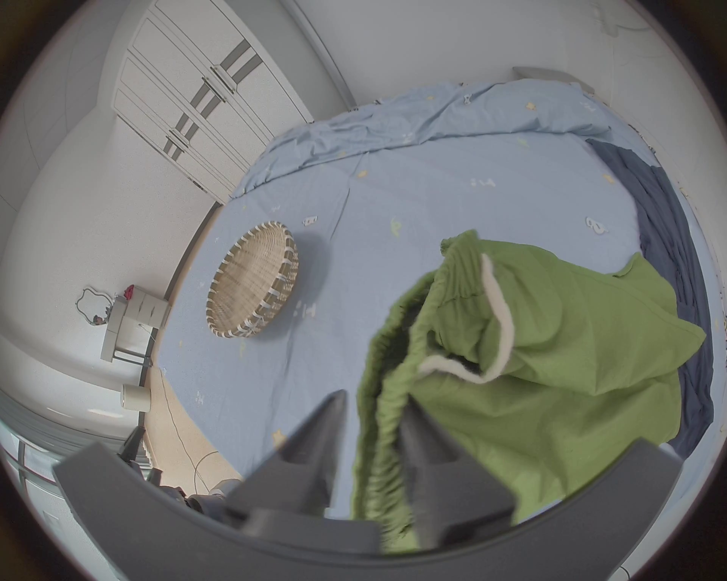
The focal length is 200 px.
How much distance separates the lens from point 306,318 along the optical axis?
1.152 feet

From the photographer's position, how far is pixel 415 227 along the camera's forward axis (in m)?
0.34

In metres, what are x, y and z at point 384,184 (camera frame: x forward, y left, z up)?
(0.424, -0.052, 0.252)

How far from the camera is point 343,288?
0.34 metres

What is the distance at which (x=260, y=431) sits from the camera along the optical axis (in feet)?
0.95

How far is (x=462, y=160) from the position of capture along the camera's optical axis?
1.187 feet

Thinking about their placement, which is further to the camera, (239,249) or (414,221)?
(239,249)

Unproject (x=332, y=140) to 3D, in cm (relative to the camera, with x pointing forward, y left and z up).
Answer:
(57.8, 10.4, 52.5)

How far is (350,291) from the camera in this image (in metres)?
0.34

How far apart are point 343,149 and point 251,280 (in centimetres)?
50.6

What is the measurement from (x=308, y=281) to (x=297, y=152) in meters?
0.60

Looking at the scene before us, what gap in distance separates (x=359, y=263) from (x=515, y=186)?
339 mm

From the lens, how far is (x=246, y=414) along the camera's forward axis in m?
0.32

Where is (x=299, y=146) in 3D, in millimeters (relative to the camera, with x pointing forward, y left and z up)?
(637, 246, 563)

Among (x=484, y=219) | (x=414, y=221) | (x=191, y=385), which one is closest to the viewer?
(x=484, y=219)

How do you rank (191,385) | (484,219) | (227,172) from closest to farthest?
(484,219) → (191,385) → (227,172)

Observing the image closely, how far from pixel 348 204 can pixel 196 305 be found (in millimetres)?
652

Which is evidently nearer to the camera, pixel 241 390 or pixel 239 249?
pixel 241 390

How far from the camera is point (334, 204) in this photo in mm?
464

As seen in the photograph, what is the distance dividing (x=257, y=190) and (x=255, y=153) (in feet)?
2.42

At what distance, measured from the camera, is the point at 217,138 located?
3.340 ft

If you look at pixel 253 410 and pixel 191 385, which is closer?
pixel 253 410

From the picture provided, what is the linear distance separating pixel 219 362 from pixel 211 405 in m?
0.11
